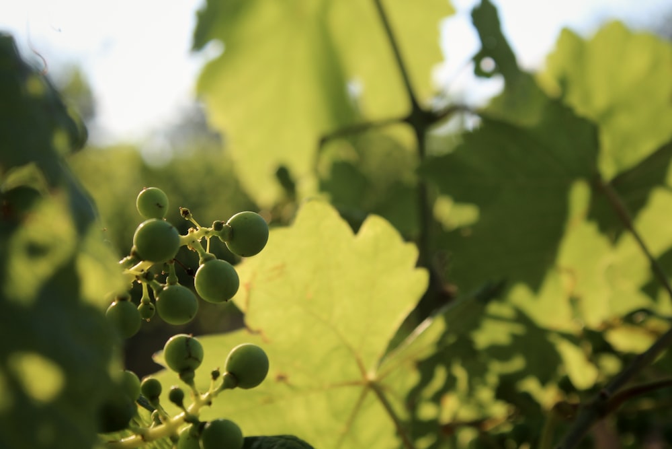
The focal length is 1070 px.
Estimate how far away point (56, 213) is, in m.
0.202
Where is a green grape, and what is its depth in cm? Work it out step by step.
Location: (156, 241)
Endpoints: (135, 233), (179, 248)
Size in the image = √((179 - 135)² + (248 - 233)²) = 46 px
Physical size ≈ 1.0 cm
Depth = focal length × physical size / size in the image = 1070 × 1.0 / 46 = 23.3 cm
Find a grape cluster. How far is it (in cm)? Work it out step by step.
Location: (163, 256)
Endpoints: (105, 314), (255, 213)
Size in the image = √((255 - 105)² + (314 - 213)²) = 181 px
Physical size ≈ 4.3 cm
Depth = focal length × physical size / size in the image = 1070 × 4.3 / 181 = 25.4 cm
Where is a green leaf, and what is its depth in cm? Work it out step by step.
Location: (513, 194)
Endpoints: (464, 288), (560, 105)
Size in the image = √((560 - 464)² + (288 - 105)²) = 207 px
Physical size ≈ 9.2 cm
Depth = focal length × physical size / size in the image = 1070 × 9.2 / 207 = 47.6 cm
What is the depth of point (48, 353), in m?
0.195
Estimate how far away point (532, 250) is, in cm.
48.3
